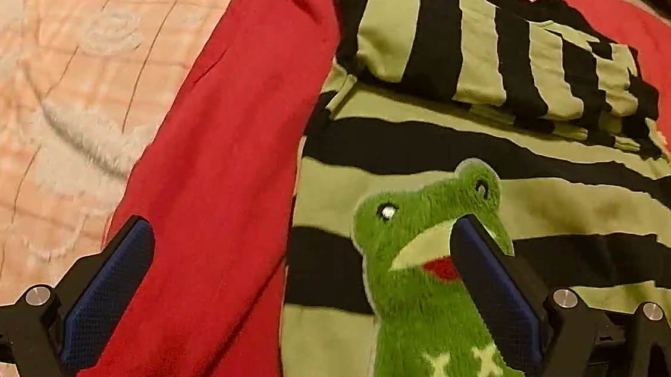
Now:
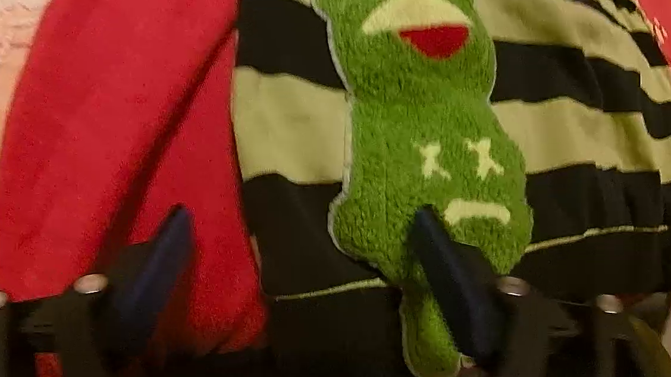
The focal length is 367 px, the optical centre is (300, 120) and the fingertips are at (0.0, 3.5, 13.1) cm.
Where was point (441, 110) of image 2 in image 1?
[455, 324]
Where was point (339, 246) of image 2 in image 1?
out of view
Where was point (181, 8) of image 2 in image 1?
[235, 245]
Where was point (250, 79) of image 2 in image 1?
[294, 313]
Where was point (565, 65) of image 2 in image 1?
[581, 249]
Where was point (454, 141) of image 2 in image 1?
[462, 351]
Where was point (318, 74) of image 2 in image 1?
[352, 303]
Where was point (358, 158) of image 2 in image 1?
[378, 376]
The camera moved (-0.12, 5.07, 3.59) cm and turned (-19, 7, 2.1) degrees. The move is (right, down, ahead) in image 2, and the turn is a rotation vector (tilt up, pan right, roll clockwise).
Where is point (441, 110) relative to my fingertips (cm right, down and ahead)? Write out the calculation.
In image 1: (455, 324)
Lens distortion: too large to triangulate
Estimated depth ≈ 15.5 cm
Right of the camera ≈ 6.3 cm
Down from the camera ≈ -0.5 cm
Offset = (right, down, depth) - fingertips = (6.3, -0.5, 15.5) - (0.0, 3.5, 13.1) = (6.3, -4.0, 2.4) cm
If I closed now, would that point be between the fingertips? no
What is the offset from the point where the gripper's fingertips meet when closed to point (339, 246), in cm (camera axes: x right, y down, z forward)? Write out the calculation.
In image 1: out of view, so can't triangulate
Estimated depth ≈ 12.2 cm
Right of the camera ≈ 1.4 cm
Down from the camera ≈ 4.4 cm
Offset = (right, down, depth) - fingertips = (1.4, 4.4, 12.2) - (0.0, 3.5, 13.1) = (1.4, 0.9, -0.9) cm
If I closed now, would that point be between the fingertips? yes
